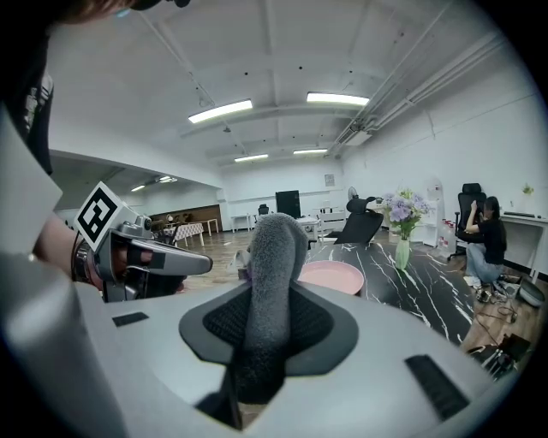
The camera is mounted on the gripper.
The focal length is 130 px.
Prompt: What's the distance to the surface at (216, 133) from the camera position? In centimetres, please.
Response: 331.0 centimetres, roughly.

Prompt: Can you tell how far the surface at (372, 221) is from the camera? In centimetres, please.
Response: About 84.5 centimetres from the camera.

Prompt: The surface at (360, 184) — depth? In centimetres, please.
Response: It's about 413.8 centimetres away.

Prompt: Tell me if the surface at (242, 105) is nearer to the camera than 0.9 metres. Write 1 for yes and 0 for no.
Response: 0

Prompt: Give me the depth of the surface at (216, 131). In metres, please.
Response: I'd say 3.182 metres.

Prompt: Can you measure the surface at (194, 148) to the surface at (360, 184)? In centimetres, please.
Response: 611.0 centimetres or so.

